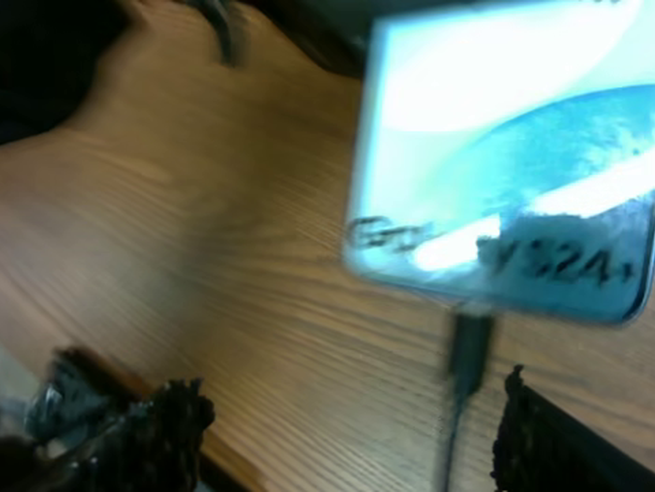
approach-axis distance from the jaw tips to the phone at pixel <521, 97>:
4.6 centimeters
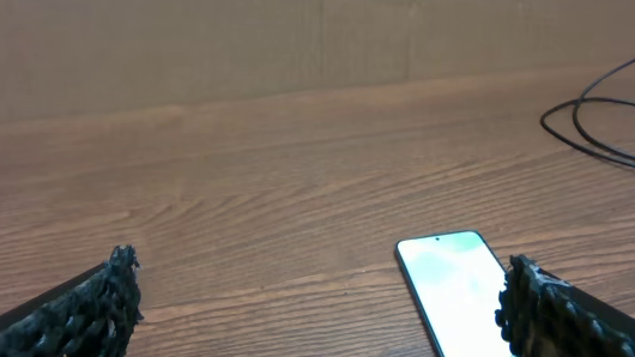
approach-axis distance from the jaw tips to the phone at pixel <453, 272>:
15.3 centimeters
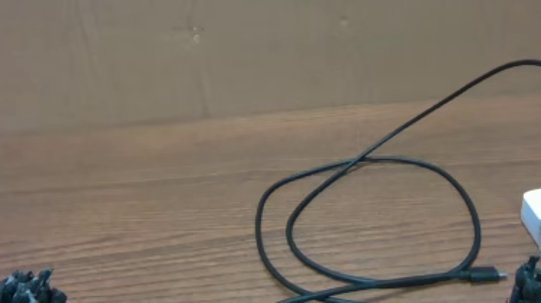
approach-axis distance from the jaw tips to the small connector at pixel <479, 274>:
18.7 centimeters
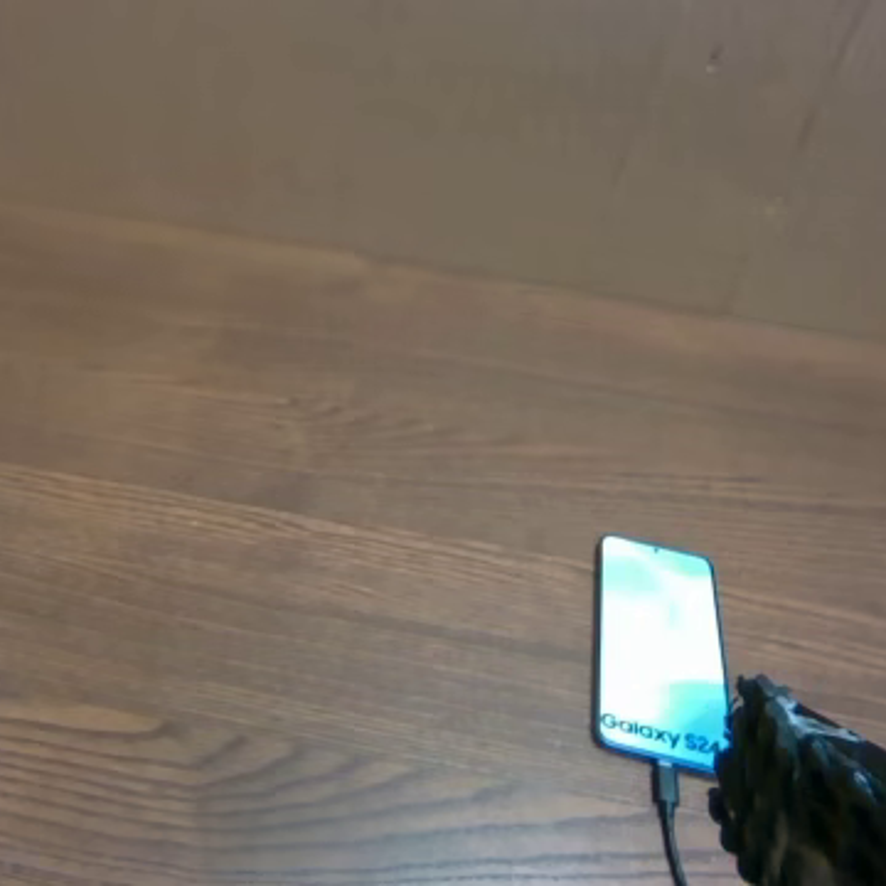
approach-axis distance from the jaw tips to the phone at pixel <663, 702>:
26.9 centimeters
